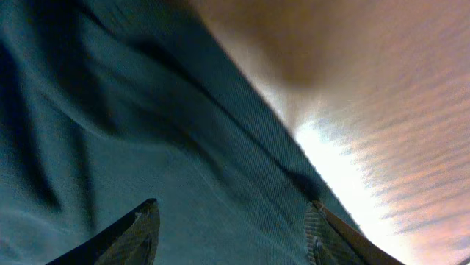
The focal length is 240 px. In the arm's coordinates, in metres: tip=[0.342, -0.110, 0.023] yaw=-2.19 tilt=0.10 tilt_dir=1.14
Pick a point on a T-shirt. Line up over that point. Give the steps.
T-shirt: pixel (137, 121)
Going straight down, the gripper lands at: (239, 168)
Gap right in the image: about -0.052 m
Gap up in the image: about 0.024 m
Image right, in the arm's axes = (cos(yaw), sin(yaw)) = (cos(-2.19), sin(-2.19)) = (-0.580, -0.814)
Image up, in the arm's axes = (-sin(yaw), cos(yaw)) = (0.814, -0.580)
Move = gap right * image right + gap up * image up = -0.052 * (-0.580, -0.814) + 0.024 * (0.814, -0.580) = (0.050, 0.028) m
New position = tip + move = (0.342, -0.110) + (0.050, 0.028) = (0.392, -0.082) m
Length of the move = sqrt(0.050^2 + 0.028^2) = 0.057 m
Lined up before moving (within 0.02 m)? 0.057 >= 0.02, so no
